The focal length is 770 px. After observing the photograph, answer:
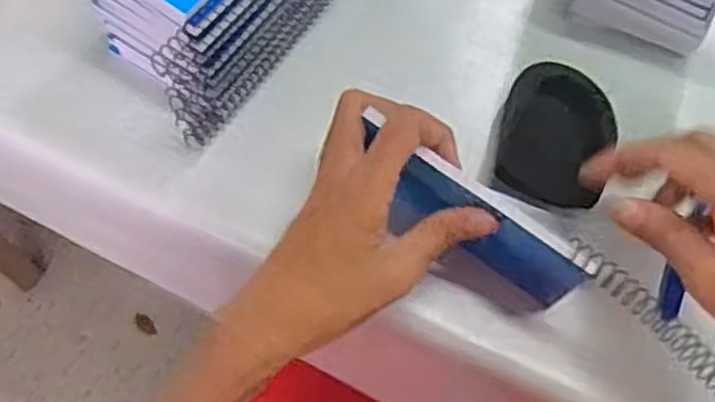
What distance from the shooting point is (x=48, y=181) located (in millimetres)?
481

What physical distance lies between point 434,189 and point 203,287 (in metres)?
0.152

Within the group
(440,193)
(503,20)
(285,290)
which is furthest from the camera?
(503,20)

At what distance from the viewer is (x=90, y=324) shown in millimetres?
1133

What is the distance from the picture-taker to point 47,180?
48.2 cm

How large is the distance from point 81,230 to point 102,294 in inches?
27.75

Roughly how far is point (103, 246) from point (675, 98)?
37.2 cm

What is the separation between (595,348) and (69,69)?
348 millimetres

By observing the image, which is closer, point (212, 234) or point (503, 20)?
point (212, 234)

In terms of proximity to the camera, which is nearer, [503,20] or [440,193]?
[440,193]

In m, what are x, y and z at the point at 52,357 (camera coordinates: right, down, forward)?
(-0.457, 0.233, 1.122)

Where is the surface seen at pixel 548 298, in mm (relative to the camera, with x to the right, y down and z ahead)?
(102, 52, 433)

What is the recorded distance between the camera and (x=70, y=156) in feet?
1.560

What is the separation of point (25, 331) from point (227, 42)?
87.4cm

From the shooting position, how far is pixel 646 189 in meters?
0.415

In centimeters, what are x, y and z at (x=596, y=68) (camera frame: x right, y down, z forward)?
(15.0, -8.5, 50.4)

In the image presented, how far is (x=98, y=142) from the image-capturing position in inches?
18.58

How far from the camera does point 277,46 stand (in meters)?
0.469

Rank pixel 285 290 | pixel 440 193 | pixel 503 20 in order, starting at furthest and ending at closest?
1. pixel 503 20
2. pixel 440 193
3. pixel 285 290

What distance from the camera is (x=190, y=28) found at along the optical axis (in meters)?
0.386

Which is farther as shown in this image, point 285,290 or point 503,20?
point 503,20

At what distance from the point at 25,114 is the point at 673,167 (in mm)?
376

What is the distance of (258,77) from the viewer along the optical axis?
0.466m
